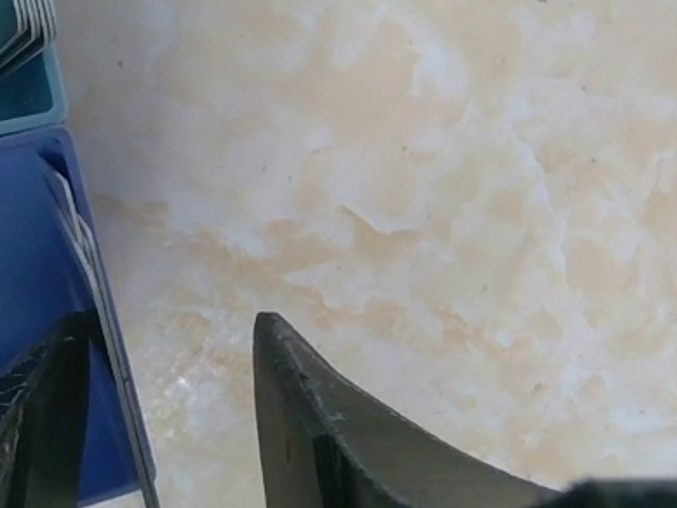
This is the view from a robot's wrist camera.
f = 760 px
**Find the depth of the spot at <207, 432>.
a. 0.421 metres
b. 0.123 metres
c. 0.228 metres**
c

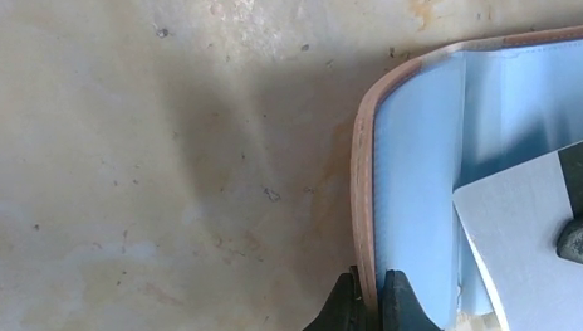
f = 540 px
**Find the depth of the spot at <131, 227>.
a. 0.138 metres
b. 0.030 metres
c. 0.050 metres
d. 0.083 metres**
a

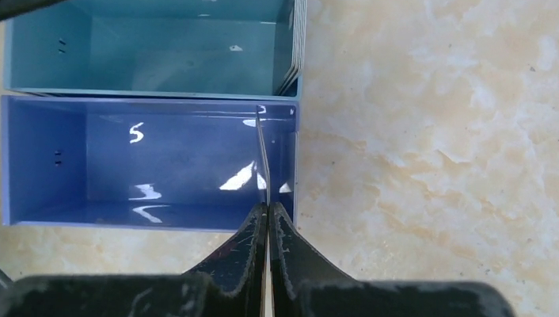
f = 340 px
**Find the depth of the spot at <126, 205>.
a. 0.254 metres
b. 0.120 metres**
a

